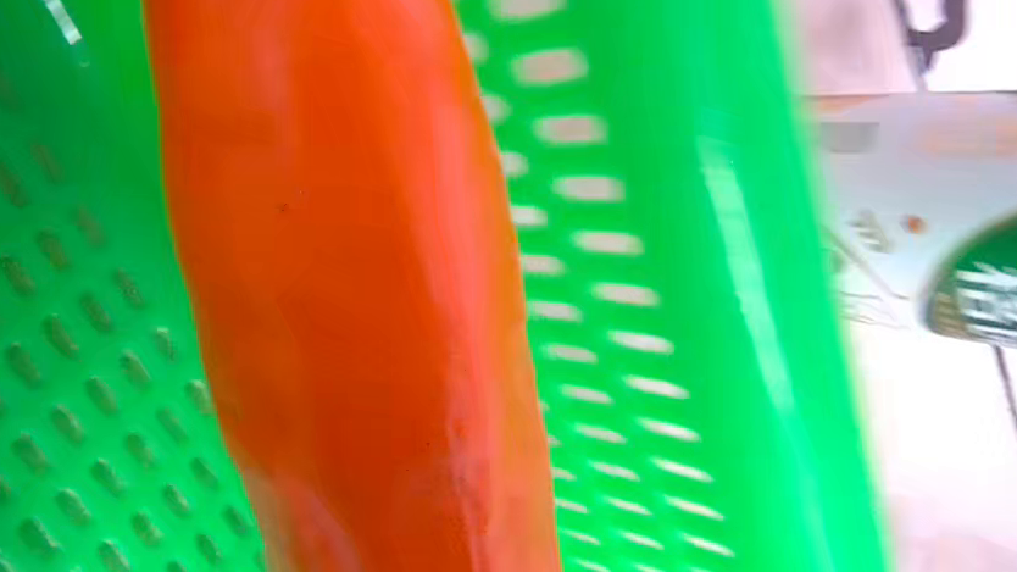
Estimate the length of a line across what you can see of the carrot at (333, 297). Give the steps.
Actual size ≈ 2.6 cm
Edge pixels: (198, 326), (518, 259)
Size in pixels = √((518 - 198)² + (326 - 259)²) = 327 px
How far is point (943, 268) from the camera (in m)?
0.21
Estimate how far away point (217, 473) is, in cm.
15.3
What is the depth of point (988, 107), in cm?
21.3
